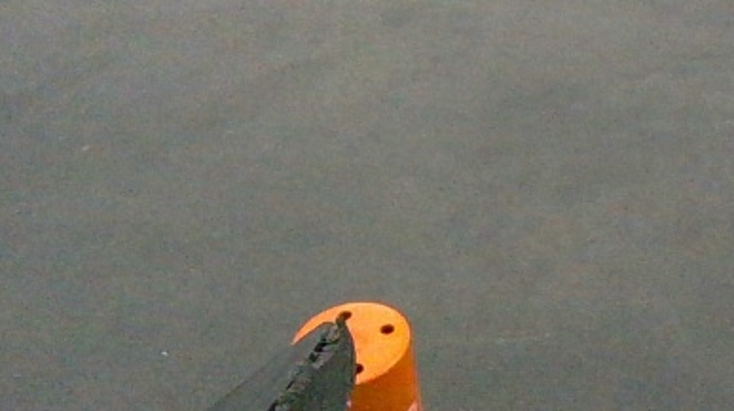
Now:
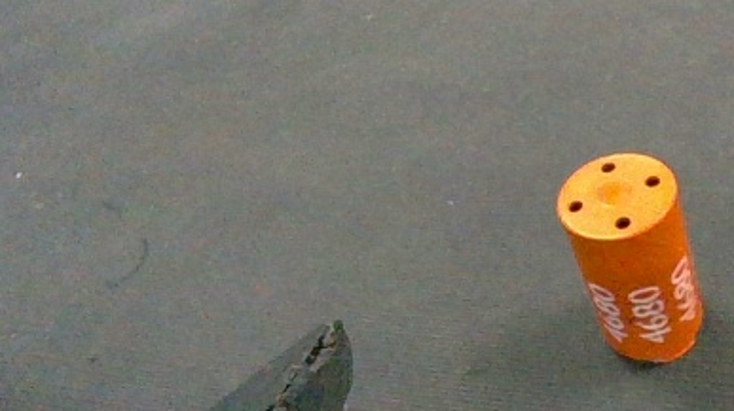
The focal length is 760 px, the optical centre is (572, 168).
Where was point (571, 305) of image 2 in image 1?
out of view
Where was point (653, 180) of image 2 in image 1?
[388, 328]
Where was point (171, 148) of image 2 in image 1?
out of view
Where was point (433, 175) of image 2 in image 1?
[147, 322]
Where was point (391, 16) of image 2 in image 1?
[113, 149]
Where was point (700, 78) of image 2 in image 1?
[438, 233]
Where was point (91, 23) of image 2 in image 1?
out of view
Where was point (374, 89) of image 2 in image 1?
[83, 227]
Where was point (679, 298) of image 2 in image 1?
out of view
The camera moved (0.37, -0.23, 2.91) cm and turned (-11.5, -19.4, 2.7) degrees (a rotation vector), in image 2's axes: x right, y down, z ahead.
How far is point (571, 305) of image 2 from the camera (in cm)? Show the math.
Same point in image 1: out of view, so can't triangulate
Depth by eye ~ 35.0 cm
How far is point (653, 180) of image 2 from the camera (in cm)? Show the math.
Same point in image 1: (388, 328)
Lens distortion: small
Corrected for the turn = (388, 328) rotated by (11.5, 19.4, -2.7) degrees = (655, 172)
Shift in y = 172 - 180 = -8 px, too small to triangulate
Depth by eye ~ 28.4 cm
